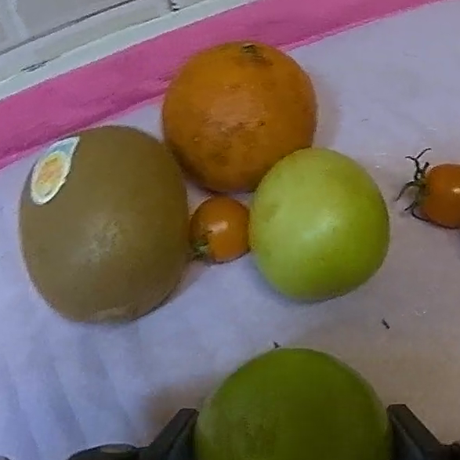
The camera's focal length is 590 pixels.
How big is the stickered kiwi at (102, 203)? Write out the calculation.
Physical size ≈ 6.3 cm
Edges: (97, 127), (112, 323)
Size in the image = √((112 − 97)² + (323 − 127)²) = 197 px
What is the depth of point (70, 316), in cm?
17.7
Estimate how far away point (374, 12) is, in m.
0.28
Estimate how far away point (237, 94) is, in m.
0.19
